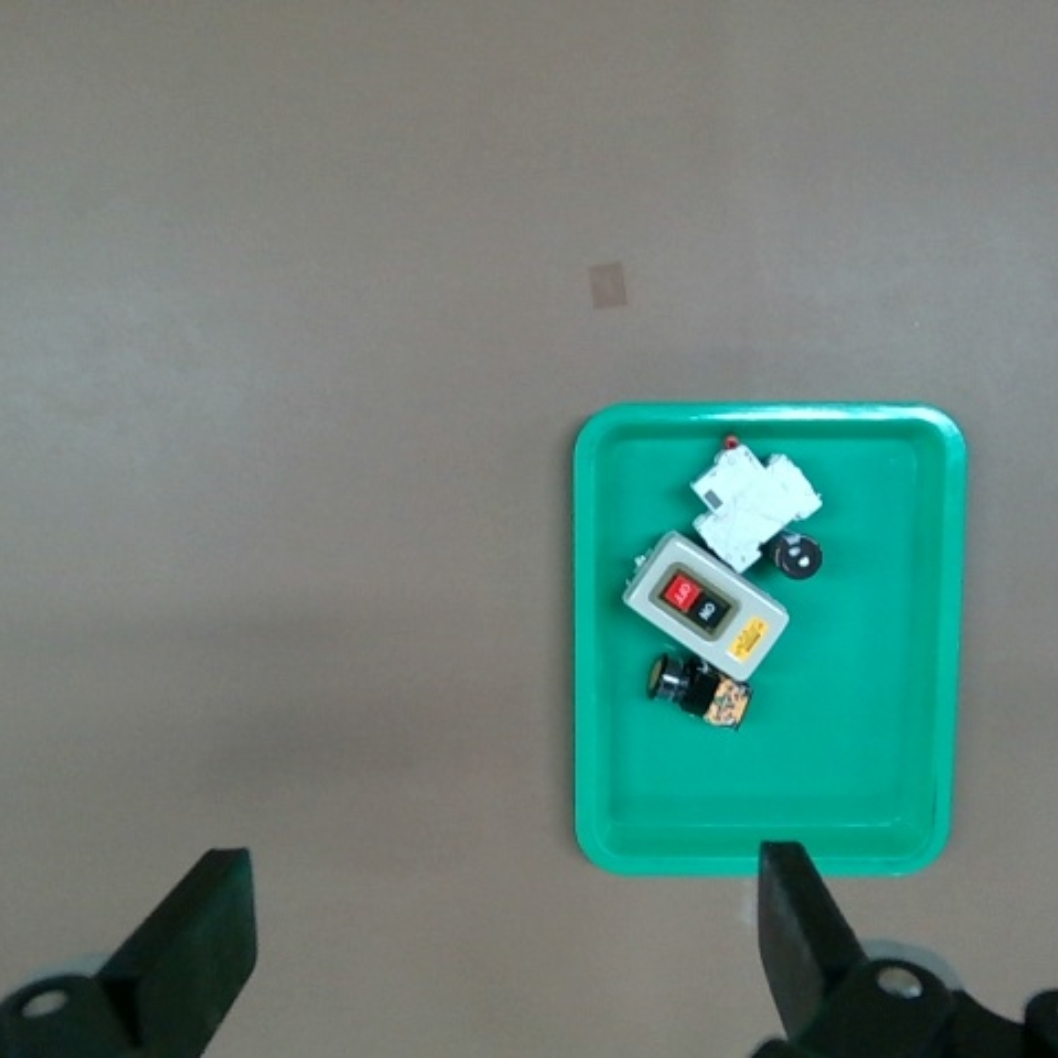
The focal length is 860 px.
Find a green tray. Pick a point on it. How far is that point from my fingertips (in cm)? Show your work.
Where the fingertips would meet: pixel (510, 861), depth ≈ 16.4 cm
Green tray: pixel (838, 761), depth ≈ 61.3 cm
Forward = object depth - fingertip depth = 61.3 - 16.4 = 44.9 cm
Right of the fingertips ≈ 20.7 cm
Down from the fingertips ≈ 9.8 cm
Distance = √(forward² + right² + down²) = √(44.9² + 20.7² + 9.8²) = 50.4 cm
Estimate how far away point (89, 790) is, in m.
0.63
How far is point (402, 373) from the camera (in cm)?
59.4
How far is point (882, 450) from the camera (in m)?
0.59
